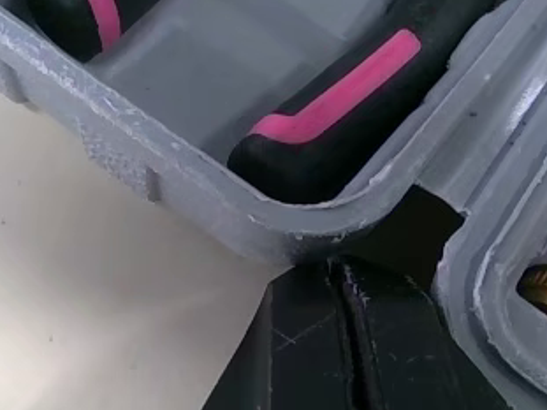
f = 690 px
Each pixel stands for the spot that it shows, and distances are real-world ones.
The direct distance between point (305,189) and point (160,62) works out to 1.4 in.
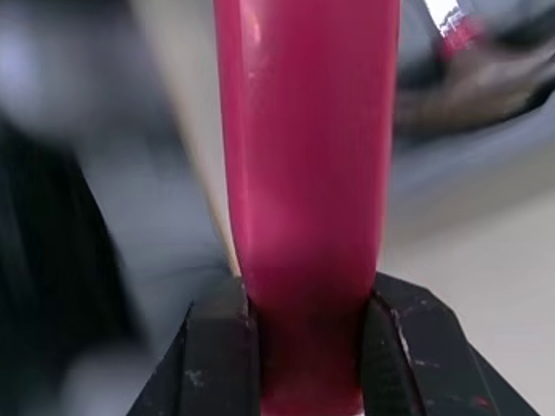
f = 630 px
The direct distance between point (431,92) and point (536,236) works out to 2.2 in.
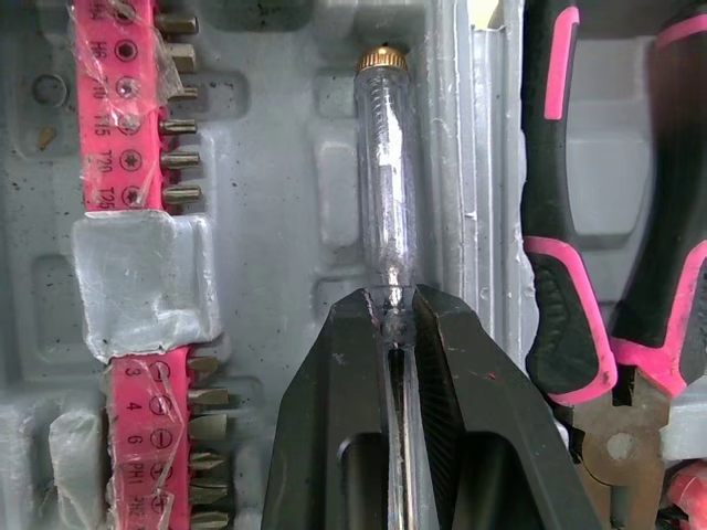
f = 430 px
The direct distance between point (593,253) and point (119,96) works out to 4.7 in.
